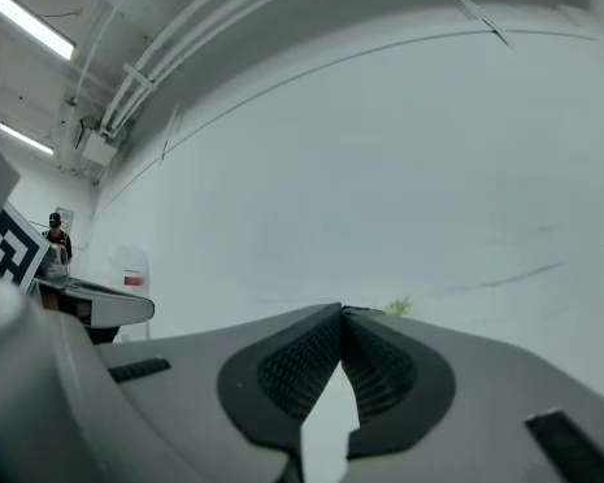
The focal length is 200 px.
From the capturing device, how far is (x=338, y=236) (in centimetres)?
63.3

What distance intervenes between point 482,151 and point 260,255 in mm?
883

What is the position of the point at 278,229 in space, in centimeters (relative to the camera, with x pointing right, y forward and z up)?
(-9.0, 76.0, 4.6)

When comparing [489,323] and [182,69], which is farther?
[182,69]

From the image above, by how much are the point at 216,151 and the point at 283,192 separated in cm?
66.6

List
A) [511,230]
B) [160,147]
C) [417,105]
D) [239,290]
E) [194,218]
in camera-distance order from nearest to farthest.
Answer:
1. [511,230]
2. [417,105]
3. [239,290]
4. [194,218]
5. [160,147]

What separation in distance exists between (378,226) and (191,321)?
1002 mm

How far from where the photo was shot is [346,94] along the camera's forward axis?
0.710m

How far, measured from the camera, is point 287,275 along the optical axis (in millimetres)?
707

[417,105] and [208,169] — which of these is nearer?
[417,105]

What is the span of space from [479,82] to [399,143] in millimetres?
473

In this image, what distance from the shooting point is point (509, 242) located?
0.365m

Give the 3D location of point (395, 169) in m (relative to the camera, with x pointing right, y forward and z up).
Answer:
(0.304, 0.564, 0.234)

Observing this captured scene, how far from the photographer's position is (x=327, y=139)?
0.715m

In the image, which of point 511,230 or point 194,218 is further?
point 194,218

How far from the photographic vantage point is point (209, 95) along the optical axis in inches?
56.68

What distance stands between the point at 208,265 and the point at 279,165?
0.581 m

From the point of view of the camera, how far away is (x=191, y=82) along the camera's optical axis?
1868 millimetres

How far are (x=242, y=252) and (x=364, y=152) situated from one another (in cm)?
63.1

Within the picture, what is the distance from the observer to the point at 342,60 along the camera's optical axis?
0.762m

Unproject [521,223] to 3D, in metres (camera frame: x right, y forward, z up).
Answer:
(0.613, 0.347, 0.021)

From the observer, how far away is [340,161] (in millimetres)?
670

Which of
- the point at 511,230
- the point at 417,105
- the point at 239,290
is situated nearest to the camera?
the point at 511,230
